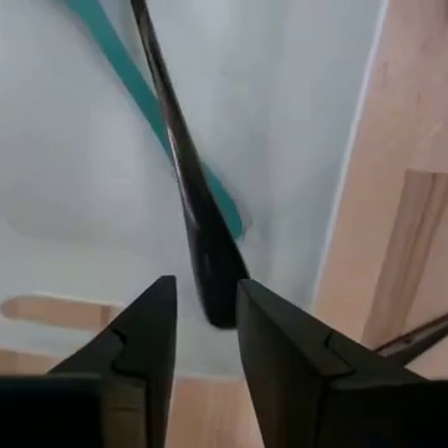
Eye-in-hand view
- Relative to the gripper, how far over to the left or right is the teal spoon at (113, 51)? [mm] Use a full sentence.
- To be in line with the teal spoon at (113, 51), the fingertips should slide 35 mm left.
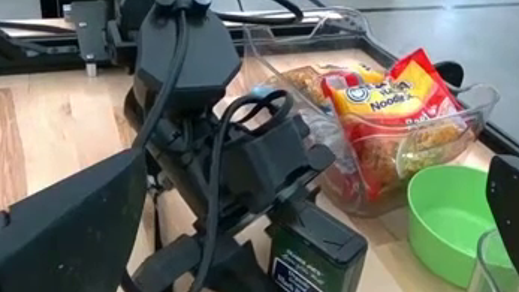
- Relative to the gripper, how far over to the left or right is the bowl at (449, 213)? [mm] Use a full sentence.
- To be in line with the bowl at (449, 213), the fingertips should slide 150 mm right.
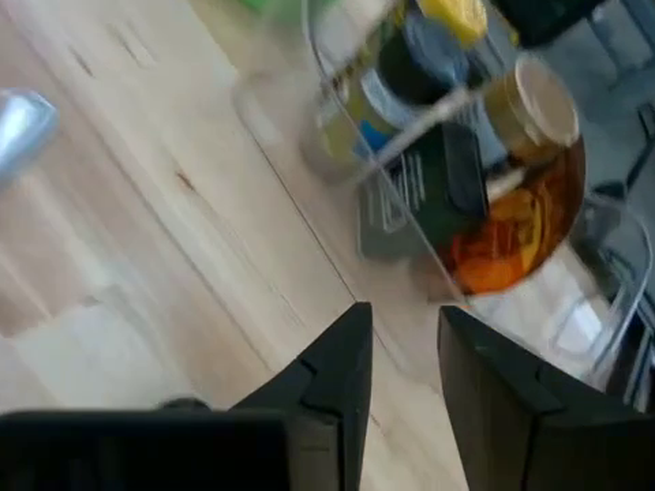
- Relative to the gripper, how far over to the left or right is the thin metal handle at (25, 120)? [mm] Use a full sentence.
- To be in line with the thin metal handle at (25, 120), the fingertips should slide 168 mm left.
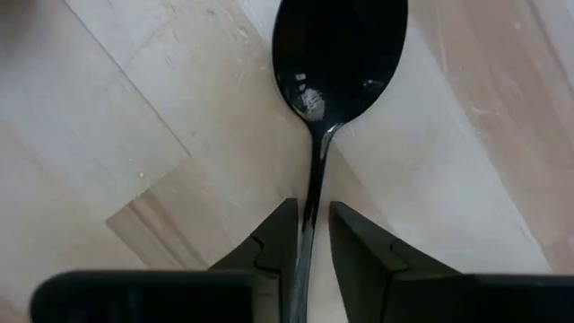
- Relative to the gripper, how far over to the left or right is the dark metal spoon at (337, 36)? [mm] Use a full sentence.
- To be in line with the dark metal spoon at (337, 36), the fingertips should slide 5 mm right.
